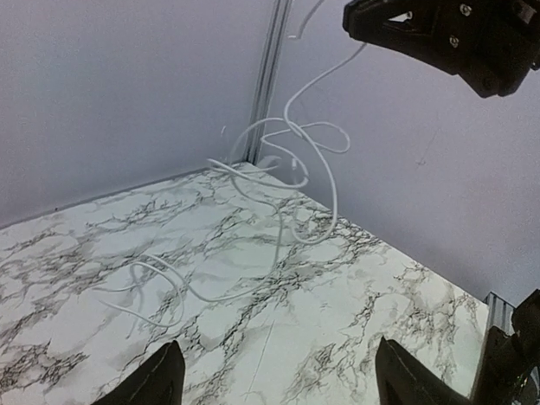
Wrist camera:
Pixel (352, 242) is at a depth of 562mm.
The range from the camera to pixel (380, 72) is 551mm.
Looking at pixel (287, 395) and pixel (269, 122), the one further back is pixel (269, 122).
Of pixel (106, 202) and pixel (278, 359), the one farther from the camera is pixel (106, 202).
